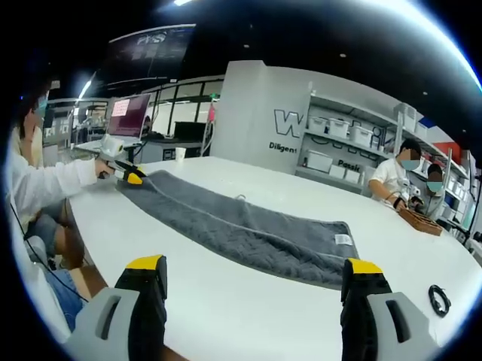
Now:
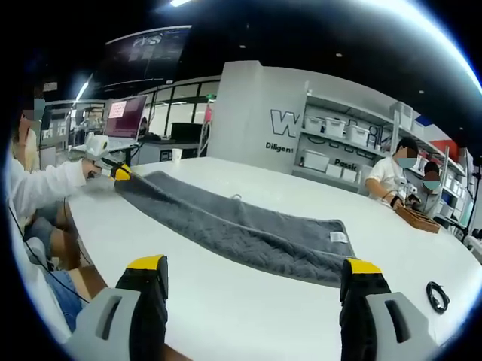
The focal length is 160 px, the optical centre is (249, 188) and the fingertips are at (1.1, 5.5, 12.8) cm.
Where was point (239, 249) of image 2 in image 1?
[245, 251]
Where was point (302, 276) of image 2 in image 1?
[308, 279]
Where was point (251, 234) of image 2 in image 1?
[257, 236]
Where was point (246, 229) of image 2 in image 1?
[251, 231]
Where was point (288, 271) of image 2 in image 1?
[294, 274]
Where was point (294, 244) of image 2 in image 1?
[300, 246]
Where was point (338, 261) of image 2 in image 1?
[342, 263]
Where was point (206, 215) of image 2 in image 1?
[210, 217]
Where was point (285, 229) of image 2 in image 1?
[290, 231]
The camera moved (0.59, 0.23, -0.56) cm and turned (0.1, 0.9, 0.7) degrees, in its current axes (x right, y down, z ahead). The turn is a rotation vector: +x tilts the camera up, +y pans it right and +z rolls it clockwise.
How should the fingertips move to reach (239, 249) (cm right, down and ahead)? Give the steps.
In image 1: (245, 251)
Lens distortion: small
Corrected for the turn = (245, 251) rotated by (-0.1, -0.9, -0.7) degrees = (243, 251)
Disparity in x = 243 - 239 = 4 px, too small to triangulate
Depth by eye ~ 27.6 cm
Right of the camera ~ -1.8 cm
Down from the camera ~ 11.2 cm
From the fingertips = (right, down, depth) - fingertips = (-1.8, 11.2, 27.6) - (1.1, 5.5, 12.8) = (-2.9, 5.7, 14.8) cm
Would the fingertips close on that exact spot? no
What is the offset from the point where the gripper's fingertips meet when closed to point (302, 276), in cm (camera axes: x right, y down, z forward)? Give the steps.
In image 1: (308, 279)
Lens distortion: too large to triangulate
Depth by eye ~ 23.0 cm
Right of the camera ~ 8.9 cm
Down from the camera ~ 14.9 cm
From the fingertips = (right, down, depth) - fingertips = (8.9, 14.9, 23.0) - (1.1, 5.5, 12.8) = (7.8, 9.4, 10.2) cm
Would the fingertips close on that exact spot? no
